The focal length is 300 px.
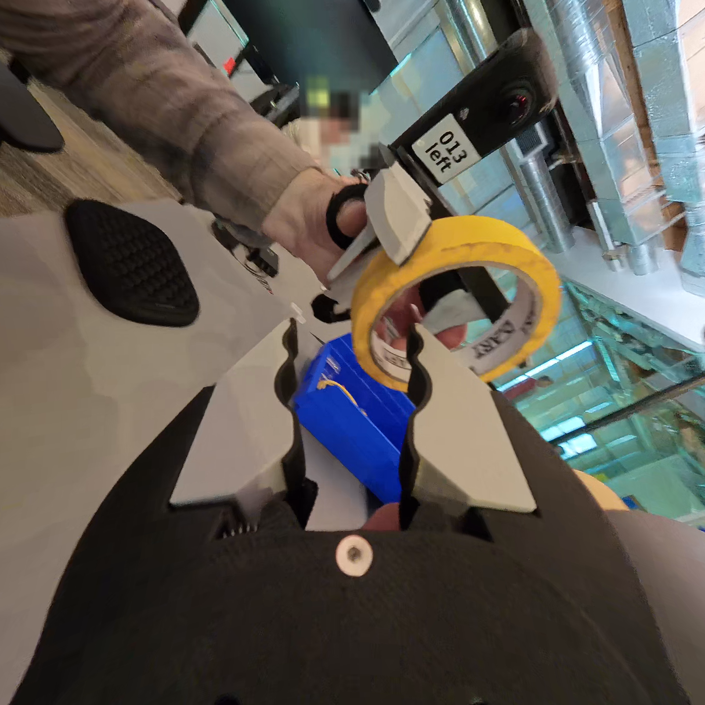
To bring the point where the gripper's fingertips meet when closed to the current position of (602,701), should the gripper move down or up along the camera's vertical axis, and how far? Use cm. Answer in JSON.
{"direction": "down", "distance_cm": 5.8}

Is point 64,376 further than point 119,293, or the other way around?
point 119,293

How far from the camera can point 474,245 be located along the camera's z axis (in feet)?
0.36

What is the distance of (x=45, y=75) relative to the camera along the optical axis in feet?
0.77

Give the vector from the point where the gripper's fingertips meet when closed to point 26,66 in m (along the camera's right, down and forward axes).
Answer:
(-0.257, -0.211, 0.081)

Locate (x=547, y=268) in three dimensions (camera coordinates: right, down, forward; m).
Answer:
(0.078, -0.034, 0.119)

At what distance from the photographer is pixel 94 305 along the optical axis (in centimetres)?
31.3

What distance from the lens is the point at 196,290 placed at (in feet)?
1.50

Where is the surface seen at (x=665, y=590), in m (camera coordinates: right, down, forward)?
(0.323, 0.245, 0.304)

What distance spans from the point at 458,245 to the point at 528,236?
18.926 feet

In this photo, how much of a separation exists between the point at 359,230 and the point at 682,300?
4025mm

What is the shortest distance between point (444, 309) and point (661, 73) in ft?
10.03

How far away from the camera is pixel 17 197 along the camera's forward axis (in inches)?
43.54

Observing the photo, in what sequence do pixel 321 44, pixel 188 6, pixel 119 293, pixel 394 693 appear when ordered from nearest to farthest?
pixel 394 693 → pixel 119 293 → pixel 188 6 → pixel 321 44

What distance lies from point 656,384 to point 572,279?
5.440ft

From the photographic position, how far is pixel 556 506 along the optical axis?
2.41 inches

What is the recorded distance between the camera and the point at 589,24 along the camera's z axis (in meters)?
2.11

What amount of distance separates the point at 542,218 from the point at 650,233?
1.51 metres

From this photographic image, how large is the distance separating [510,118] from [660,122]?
10.317ft

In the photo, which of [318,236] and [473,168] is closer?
[318,236]

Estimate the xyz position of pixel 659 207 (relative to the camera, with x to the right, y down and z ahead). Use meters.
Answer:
(2.873, -1.360, 2.770)

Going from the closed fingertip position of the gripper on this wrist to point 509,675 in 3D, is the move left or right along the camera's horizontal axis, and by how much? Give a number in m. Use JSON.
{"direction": "right", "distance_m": 0.020}

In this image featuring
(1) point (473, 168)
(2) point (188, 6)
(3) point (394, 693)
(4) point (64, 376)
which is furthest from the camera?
(1) point (473, 168)

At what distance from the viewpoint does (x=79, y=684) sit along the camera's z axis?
0.04 meters

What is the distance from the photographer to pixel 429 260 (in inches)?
4.43

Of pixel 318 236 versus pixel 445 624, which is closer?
pixel 445 624

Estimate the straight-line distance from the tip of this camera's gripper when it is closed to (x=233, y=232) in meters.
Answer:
0.55
